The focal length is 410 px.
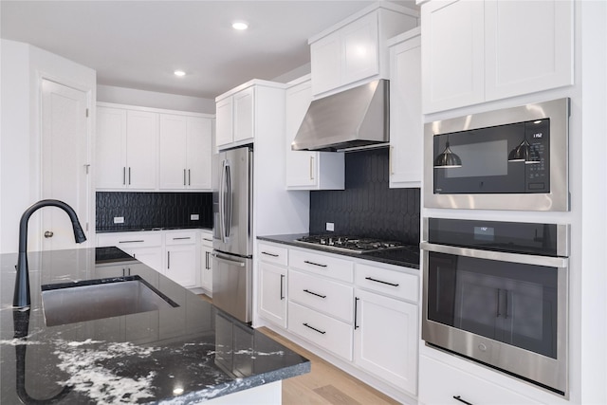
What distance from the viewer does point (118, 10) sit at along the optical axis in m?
3.13

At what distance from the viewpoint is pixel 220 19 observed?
327 centimetres

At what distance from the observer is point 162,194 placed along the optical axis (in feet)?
19.0

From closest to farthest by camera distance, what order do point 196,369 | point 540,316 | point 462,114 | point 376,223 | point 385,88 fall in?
point 196,369 → point 540,316 → point 462,114 → point 385,88 → point 376,223

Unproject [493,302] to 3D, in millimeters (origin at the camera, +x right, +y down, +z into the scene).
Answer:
(884, 463, 1914)

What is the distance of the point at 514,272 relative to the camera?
6.01 feet

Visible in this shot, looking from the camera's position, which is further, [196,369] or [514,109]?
[514,109]

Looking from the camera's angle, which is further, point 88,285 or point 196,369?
point 88,285

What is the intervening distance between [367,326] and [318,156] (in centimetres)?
161

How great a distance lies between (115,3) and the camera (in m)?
3.01

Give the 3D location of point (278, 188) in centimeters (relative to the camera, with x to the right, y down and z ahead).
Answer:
(-25, -14, 418)

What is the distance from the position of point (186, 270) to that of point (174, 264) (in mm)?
178

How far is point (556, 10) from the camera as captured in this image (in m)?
1.66

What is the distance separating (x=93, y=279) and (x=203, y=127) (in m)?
4.14

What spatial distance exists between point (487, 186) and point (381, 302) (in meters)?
1.07

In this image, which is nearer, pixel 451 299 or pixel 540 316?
pixel 540 316

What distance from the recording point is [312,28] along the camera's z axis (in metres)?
3.43

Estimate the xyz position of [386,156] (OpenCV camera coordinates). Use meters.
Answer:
(0.70, -0.38, 3.45)

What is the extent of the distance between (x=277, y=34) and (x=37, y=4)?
1.81m

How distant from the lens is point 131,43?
12.5 feet

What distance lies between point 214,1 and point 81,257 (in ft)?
6.49

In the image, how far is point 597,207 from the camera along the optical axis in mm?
1616

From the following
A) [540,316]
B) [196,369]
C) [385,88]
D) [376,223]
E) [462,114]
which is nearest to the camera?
[196,369]
